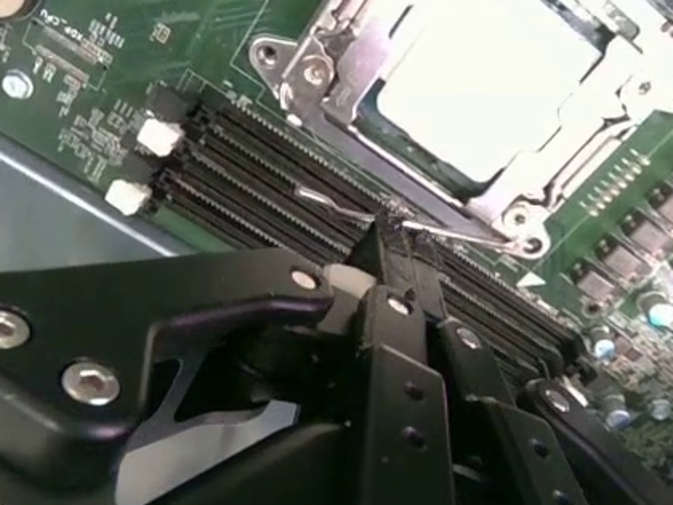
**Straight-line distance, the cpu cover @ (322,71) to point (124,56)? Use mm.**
Close to 53 mm.

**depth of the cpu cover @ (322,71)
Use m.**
That's 0.165 m.

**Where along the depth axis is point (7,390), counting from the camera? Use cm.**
Point (7,390) sits about 6.4 cm away.

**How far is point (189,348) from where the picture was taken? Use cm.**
Looks like 9.1 cm.

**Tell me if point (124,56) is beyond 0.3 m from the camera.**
no

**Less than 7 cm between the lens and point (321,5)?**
no

